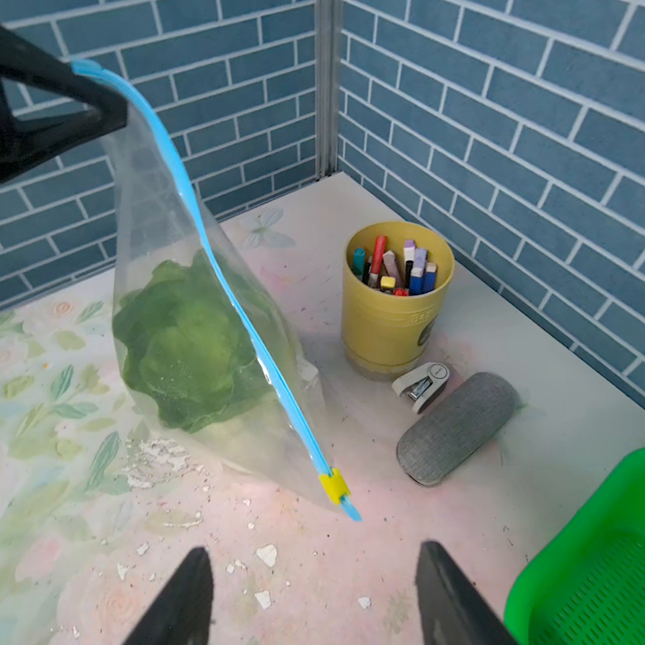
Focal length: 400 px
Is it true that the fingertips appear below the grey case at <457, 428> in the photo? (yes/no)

Yes.

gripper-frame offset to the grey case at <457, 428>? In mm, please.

It's 165 mm to the right, 199 mm down and 290 mm forward in the gripper's frame.

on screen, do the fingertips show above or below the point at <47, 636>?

The fingertips appear above the point at <47, 636> in the image.

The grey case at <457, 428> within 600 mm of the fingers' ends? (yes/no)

yes

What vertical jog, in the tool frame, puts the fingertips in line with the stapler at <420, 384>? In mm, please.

In the gripper frame, the vertical correction needed to align with the stapler at <420, 384> is 185 mm down.

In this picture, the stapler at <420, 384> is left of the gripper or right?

Right, as far as I can tell.

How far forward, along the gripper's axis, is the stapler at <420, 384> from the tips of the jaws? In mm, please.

Roughly 351 mm ahead of the tips.

